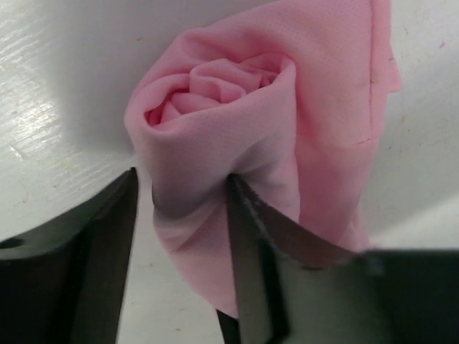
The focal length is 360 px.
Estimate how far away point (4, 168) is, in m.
0.149
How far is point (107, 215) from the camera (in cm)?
9.8
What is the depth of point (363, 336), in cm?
3.2
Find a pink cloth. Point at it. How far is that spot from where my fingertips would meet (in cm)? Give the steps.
Where the fingertips would meet: pixel (182, 180), depth ≈ 14.9 cm
Pink cloth: pixel (269, 95), depth ≈ 12.4 cm
Ahead = object depth - fingertip depth = 12.4 - 14.9 = -2.5 cm
Right of the fingertips ≈ 3.1 cm
Down from the fingertips ≈ -3.3 cm
Straight-line distance = √(ahead² + right² + down²) = √((-2.5)² + 3.1² + (-3.3)²) = 5.2 cm
